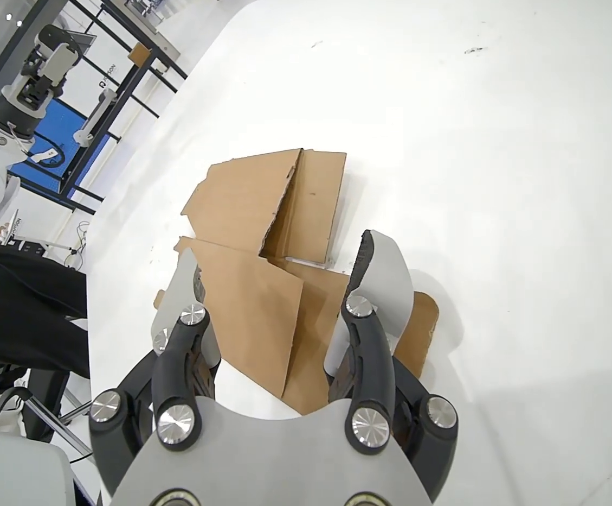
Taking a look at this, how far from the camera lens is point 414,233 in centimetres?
14.2

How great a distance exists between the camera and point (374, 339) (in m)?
0.08

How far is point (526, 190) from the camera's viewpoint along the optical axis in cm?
12.0

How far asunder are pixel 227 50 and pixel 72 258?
2950mm

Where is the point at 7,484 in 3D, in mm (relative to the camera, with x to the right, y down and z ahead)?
(-346, 272, 239)

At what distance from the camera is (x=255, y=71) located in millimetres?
335

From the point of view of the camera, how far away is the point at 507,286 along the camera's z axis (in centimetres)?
11.2

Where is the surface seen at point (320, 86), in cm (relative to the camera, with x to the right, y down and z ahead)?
(1.2, -15.6, 24.0)

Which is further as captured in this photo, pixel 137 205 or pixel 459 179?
pixel 137 205

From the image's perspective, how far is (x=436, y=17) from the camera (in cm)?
19.0

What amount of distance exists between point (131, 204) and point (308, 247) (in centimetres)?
40.1

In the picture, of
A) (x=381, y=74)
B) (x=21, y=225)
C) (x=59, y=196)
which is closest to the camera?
(x=381, y=74)

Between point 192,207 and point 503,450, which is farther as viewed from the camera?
point 192,207

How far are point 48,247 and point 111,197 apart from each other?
3037 millimetres

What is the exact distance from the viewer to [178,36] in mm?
3457

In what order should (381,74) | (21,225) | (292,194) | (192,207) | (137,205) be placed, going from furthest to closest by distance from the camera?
(21,225), (137,205), (192,207), (381,74), (292,194)

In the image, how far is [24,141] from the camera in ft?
1.02

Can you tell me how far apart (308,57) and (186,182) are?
208 mm

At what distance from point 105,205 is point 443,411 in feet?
2.18

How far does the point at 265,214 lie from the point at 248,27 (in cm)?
44.8

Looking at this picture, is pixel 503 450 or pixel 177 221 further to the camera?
pixel 177 221

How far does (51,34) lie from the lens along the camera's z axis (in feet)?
0.88

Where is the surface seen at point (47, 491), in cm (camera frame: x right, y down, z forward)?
(-31.5, 29.5, 26.5)
